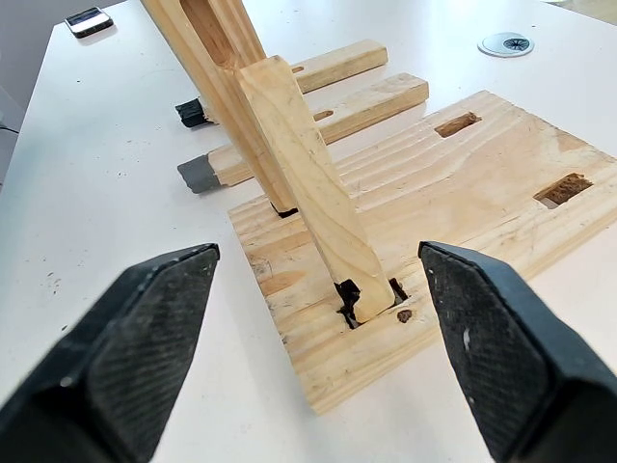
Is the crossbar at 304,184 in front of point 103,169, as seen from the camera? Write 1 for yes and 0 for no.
1
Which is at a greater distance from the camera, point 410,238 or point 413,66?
point 413,66
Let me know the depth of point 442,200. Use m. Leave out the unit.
0.187
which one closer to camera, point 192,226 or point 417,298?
point 417,298
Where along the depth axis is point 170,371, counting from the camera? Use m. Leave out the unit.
0.070
